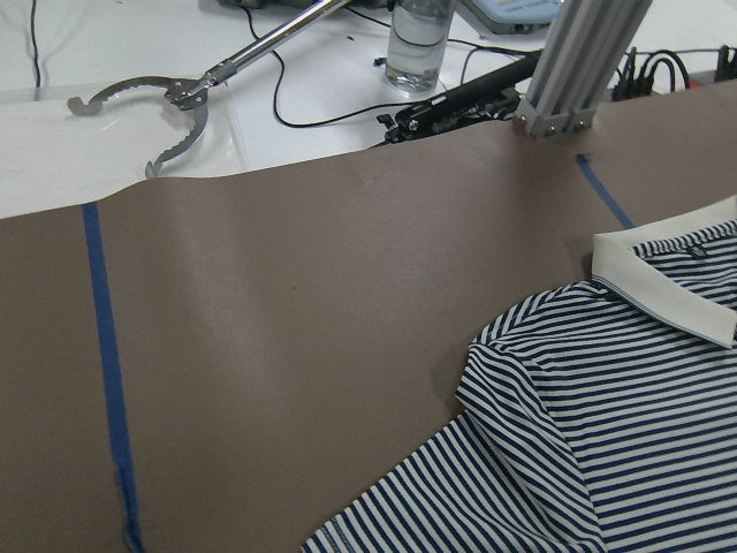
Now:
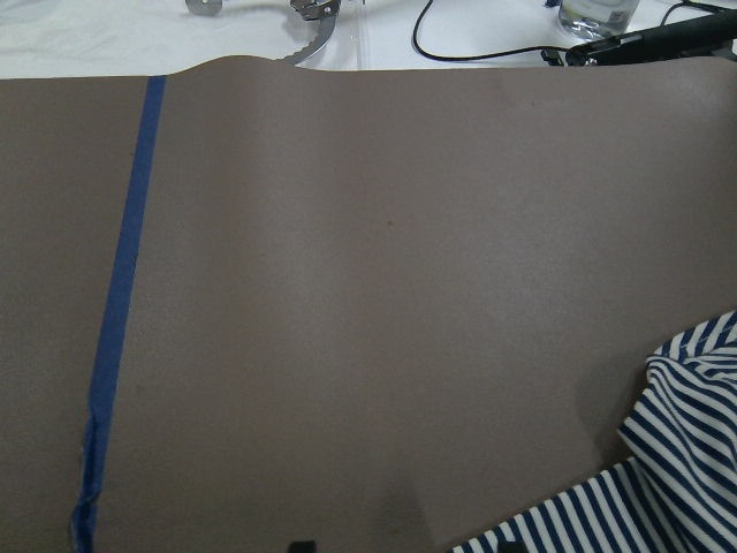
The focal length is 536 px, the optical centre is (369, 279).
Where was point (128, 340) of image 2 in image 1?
[127, 409]
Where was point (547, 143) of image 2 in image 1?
[389, 207]
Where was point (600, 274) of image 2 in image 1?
[435, 296]
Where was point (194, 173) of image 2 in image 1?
[140, 276]
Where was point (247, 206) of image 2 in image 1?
[187, 295]
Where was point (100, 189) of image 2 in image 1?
[71, 302]
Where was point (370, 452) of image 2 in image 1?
[310, 443]
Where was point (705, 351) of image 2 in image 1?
[502, 334]
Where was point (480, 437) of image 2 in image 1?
[376, 418]
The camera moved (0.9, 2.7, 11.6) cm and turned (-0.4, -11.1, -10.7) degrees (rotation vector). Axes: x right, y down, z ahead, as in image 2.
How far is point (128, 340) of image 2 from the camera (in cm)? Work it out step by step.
In image 1: (127, 409)
Lens distortion: small
Without the rotation = (127, 409) rotated by (0.4, 11.1, 10.7) degrees = (225, 362)
Shift in x = 225 - 128 = 97 px
Pixels from centre = 225 - 369 = -144 px
Depth = (focal length * move right - pixels from centre * move ahead) / shift = (536 * 0.9 - (-144) * 11.6) / 97 = (482.4 - (-1670.4)) / 97 = 2152.8 / 97 = 22.2 cm
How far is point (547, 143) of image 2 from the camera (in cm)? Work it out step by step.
In image 1: (389, 207)
Lens distortion: small
Without the rotation = (389, 207) rotated by (0.4, 11.1, 10.7) degrees = (509, 216)
Shift in y = 216 - 143 = 73 px
Pixels from centre = 216 - 279 = -63 px
Depth = (focal length * move down - pixels from centre * move ahead) / shift = (536 * 2.7 - (-63) * 11.6) / 73 = (1447.2 - (-730.8)) / 73 = 2178 / 73 = 29.8 cm
